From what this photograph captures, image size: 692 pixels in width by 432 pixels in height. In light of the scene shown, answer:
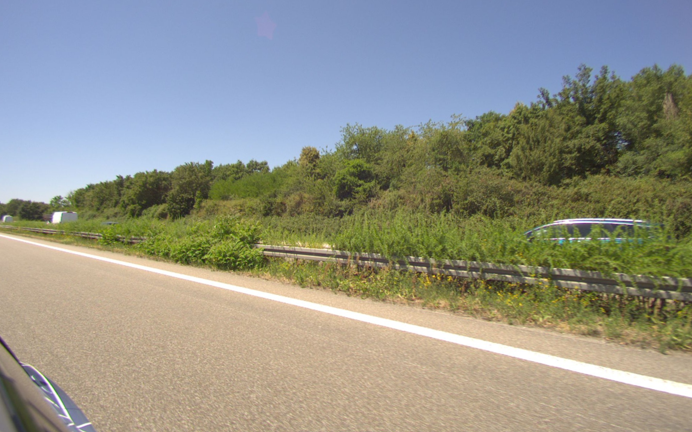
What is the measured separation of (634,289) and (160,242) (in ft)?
48.9

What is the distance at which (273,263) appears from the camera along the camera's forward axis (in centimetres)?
1045

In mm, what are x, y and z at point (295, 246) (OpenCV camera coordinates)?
(-1537, 918, 10980)

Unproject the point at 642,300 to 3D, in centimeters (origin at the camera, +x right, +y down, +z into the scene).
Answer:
(427, 119, 528)

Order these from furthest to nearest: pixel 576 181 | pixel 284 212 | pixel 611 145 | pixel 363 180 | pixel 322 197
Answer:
pixel 284 212
pixel 322 197
pixel 363 180
pixel 611 145
pixel 576 181

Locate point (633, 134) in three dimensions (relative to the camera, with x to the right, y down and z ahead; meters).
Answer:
(22.07, -6.08, 28.03)

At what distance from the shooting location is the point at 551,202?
2709cm

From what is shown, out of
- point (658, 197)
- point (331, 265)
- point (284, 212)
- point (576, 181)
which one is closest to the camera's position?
point (331, 265)

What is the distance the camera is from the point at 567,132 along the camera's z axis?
28.8m

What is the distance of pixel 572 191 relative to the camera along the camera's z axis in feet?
85.8

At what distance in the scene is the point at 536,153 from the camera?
28.6 metres

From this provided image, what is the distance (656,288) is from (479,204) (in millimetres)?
25938

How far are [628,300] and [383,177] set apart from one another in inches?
1634

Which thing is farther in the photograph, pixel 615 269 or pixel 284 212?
pixel 284 212

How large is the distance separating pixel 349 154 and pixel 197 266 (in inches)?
1364

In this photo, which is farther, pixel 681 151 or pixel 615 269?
pixel 681 151

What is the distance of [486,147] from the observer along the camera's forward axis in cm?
3385

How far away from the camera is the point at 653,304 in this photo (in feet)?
17.1

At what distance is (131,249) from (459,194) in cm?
2458

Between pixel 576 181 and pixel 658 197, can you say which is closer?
pixel 658 197

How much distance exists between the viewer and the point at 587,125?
30.3 metres

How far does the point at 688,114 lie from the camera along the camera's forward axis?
25.2 meters

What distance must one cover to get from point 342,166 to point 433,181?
1138 cm
